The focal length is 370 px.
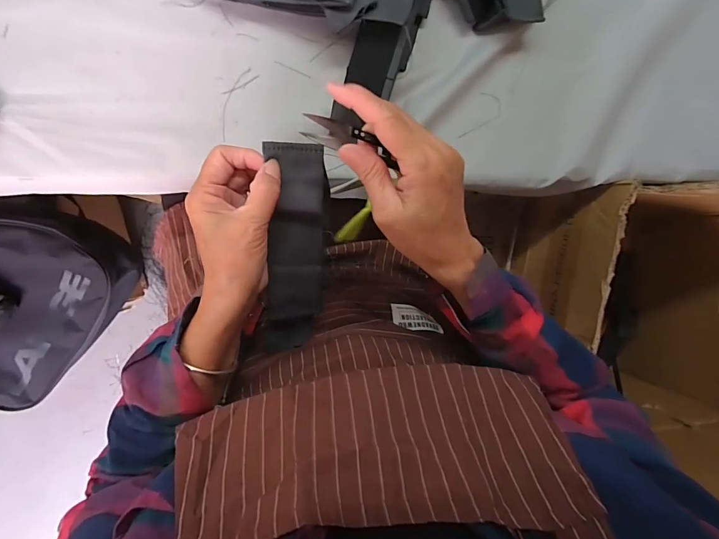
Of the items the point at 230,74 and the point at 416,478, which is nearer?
the point at 416,478

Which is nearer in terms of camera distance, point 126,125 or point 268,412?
point 268,412

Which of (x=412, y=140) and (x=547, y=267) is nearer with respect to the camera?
(x=412, y=140)

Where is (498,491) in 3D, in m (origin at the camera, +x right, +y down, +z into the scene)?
(0.076, 0.122, 0.202)

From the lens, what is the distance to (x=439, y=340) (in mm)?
390

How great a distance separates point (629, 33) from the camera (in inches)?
15.29

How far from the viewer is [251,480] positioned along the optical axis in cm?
20.3

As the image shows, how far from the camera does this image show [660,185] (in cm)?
42.8

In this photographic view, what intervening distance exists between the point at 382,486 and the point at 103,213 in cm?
94.3

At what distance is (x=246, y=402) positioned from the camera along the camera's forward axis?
0.25m

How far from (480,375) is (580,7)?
39.3 cm

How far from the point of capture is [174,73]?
0.35m

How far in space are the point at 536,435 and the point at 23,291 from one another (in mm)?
858

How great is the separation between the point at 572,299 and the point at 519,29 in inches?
12.24

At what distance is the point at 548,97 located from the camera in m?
0.39

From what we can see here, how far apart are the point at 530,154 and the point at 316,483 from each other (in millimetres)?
369

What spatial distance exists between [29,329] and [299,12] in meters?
0.75

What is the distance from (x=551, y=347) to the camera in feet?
1.03

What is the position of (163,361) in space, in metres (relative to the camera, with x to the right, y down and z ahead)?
(-0.157, 0.074, 0.293)

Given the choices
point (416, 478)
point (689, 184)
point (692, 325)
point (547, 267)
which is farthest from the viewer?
point (692, 325)

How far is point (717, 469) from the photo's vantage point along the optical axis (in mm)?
775

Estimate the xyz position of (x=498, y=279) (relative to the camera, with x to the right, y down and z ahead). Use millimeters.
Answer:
(108, 8, 288)

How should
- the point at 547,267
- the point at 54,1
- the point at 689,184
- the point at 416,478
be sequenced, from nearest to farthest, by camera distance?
1. the point at 416,478
2. the point at 54,1
3. the point at 689,184
4. the point at 547,267
